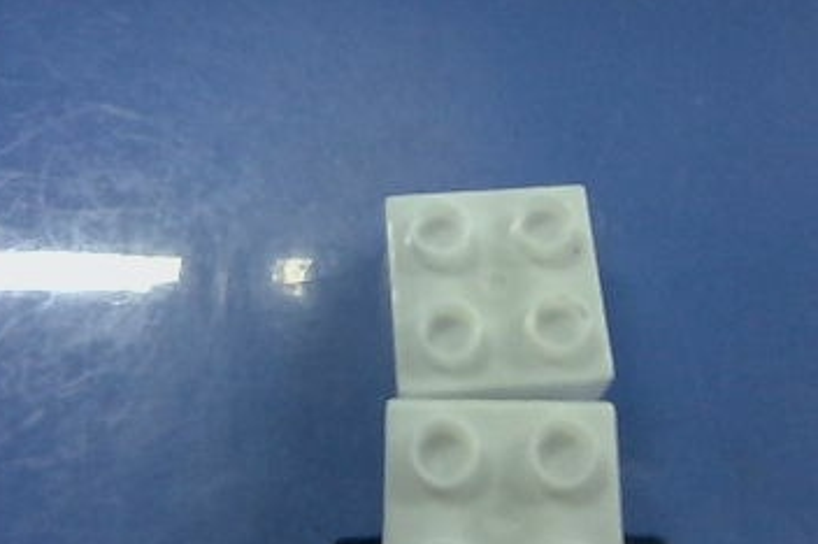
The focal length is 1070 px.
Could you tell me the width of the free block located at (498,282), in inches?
1.2
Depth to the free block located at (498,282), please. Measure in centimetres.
16.4
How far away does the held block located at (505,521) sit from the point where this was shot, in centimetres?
14.4
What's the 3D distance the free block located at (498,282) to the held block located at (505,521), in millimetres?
37
